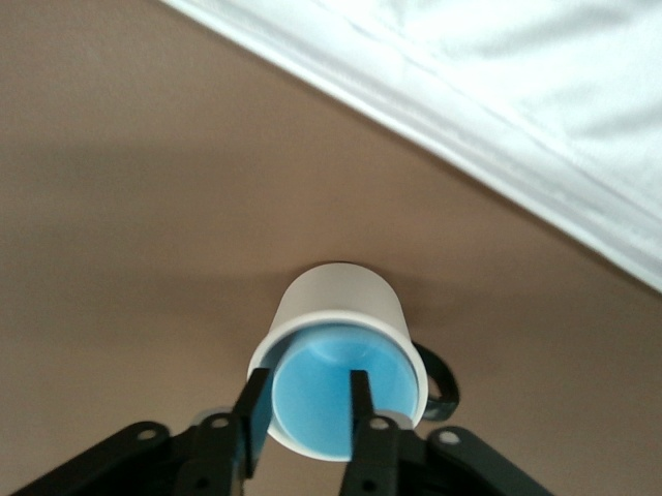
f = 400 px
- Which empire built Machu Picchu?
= The Inca Empire built Machu Picchu in the 15th century.
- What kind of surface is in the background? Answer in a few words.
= A plain, smooth brown surface.
- What is the distance between the white mug at pixel (337,293) and the point at (81,67), measured point to point, in centimetres? Just the number.
= 21.0
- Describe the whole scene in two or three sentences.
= A white mug with a blue interior and a dark handle is on a smooth brown surface, seen from close by. The two black fingers of a gripper come in from the bottom edge, with one of them overlapping the mug's opening. A bright white, slightly wrinkled material with a straight edge fills the upper right corner.
- Relative to the camera, is the white mug at pixel (337,293) farther off than the point at (378,442)? Reply YES or NO.
= YES.
- Depth estimate for the point at (108,185), please. Use centimetres. Just the number.
= 26.8
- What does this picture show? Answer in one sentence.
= A black two-fingered gripper is reaching toward a white mug with a light blue inside and a black handle, on a plain brown surface.
